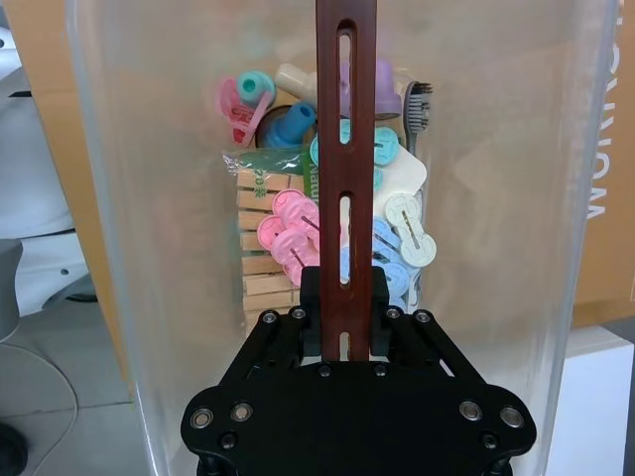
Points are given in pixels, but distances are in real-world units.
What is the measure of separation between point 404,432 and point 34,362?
106.7 cm

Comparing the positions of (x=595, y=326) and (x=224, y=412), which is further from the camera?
(x=595, y=326)

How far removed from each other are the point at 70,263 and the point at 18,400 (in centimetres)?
67.6

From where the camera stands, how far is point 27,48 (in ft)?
0.99

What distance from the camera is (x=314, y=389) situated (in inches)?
4.57

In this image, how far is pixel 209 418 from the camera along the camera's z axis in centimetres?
10.8

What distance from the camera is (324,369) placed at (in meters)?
0.12

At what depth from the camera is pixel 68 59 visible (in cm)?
30.7

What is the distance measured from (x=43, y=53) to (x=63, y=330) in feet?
2.52

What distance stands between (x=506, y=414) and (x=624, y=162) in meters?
0.41

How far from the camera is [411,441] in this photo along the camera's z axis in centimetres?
10.0

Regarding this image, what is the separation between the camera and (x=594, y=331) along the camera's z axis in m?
0.44

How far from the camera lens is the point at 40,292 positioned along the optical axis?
1.984 feet

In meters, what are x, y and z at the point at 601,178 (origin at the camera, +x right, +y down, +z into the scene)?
(0.292, -0.061, 0.393)

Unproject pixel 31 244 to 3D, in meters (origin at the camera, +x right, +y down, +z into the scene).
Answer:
(-0.349, 0.007, 0.473)

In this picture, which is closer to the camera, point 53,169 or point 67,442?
point 53,169

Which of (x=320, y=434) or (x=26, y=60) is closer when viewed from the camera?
(x=320, y=434)
